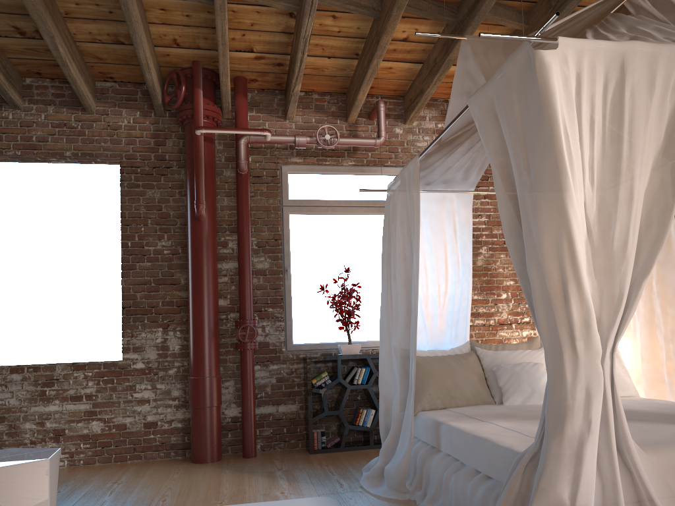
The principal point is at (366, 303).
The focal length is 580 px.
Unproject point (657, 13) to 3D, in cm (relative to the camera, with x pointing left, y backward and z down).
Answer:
(-148, -298, -148)

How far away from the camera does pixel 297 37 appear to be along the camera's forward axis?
14.2 feet

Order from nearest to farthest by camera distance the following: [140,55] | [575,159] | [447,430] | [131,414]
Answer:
[575,159] < [447,430] < [140,55] < [131,414]

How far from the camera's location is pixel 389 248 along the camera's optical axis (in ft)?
13.5

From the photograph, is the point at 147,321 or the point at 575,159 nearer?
the point at 575,159

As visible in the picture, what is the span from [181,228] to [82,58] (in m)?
1.56

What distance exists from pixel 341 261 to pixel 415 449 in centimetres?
240

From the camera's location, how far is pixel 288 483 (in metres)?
4.06

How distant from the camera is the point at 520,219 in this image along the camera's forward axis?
8.17 feet

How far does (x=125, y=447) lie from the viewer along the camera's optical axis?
504cm

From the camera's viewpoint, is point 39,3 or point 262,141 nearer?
point 39,3

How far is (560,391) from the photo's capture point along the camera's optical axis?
7.09 ft

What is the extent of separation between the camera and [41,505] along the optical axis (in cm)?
271

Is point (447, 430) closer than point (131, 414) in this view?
Yes

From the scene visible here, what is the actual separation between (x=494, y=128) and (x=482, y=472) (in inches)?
64.1

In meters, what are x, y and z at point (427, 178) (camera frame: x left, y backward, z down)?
(-0.44, -4.26, -0.92)

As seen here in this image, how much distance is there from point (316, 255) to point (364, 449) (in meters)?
1.87

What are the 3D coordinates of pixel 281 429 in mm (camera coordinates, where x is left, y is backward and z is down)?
(770, -5325, 1160)

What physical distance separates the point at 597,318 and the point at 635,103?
2.72 feet

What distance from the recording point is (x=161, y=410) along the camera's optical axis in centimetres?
512

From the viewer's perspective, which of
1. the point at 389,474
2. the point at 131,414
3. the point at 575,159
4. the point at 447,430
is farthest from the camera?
the point at 131,414

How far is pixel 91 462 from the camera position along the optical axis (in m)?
4.97

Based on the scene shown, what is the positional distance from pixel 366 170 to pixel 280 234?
1.09 m
